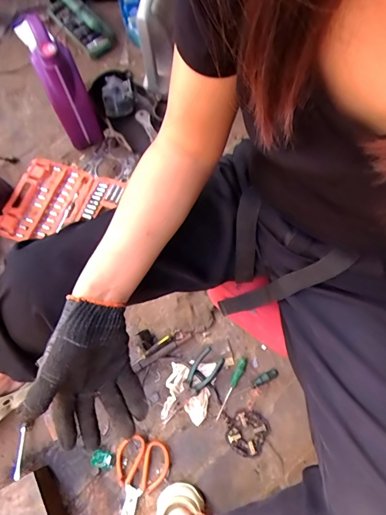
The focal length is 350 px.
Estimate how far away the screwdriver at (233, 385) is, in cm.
76.5
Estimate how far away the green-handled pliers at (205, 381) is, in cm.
76.5
